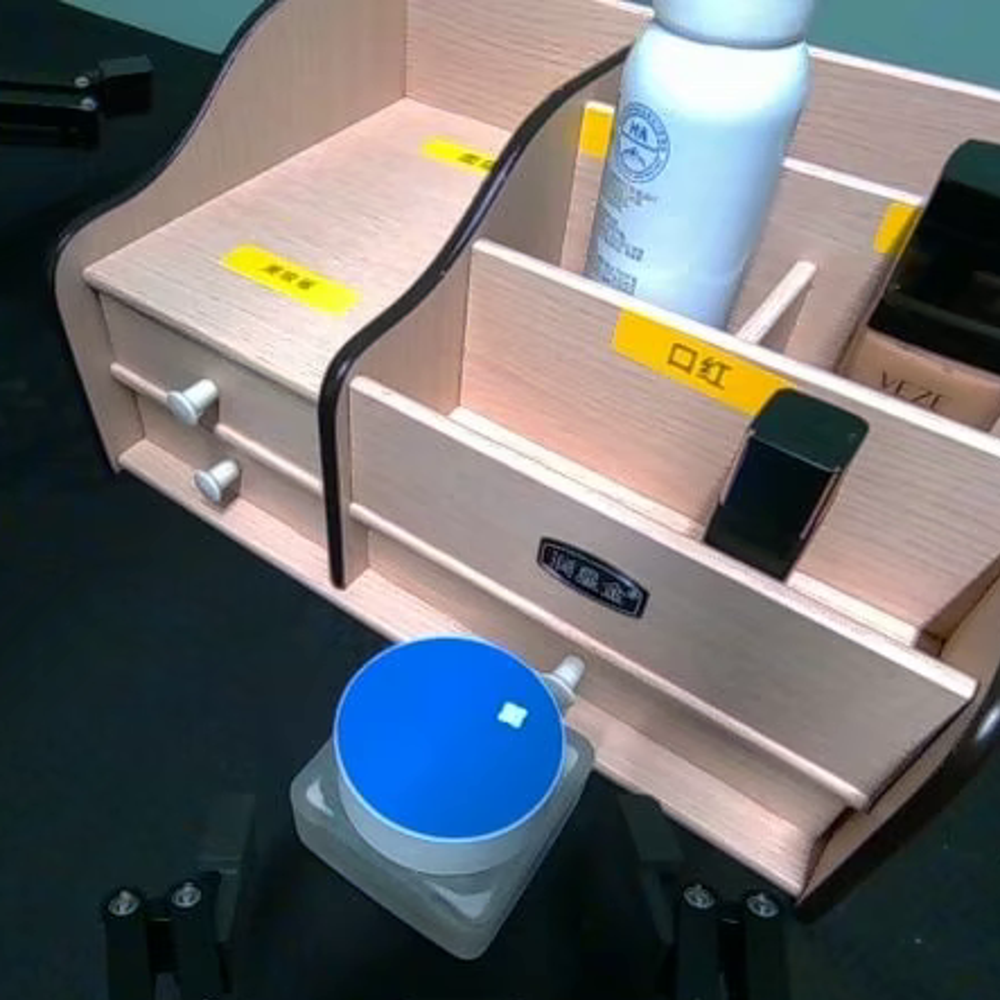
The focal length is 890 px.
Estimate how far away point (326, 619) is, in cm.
29.3
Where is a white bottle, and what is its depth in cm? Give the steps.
Location: (718, 73)
Edge pixels: (616, 114), (779, 169)
Size in pixels = √((779 − 616)² + (169 − 114)²) = 172 px
Actual size ≈ 4.2 cm
Distance from the camera = focal length × actual size / size in pixels = 890 × 4.2 / 172 = 21.7 cm
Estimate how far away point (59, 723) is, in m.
0.268
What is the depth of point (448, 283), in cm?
25.2
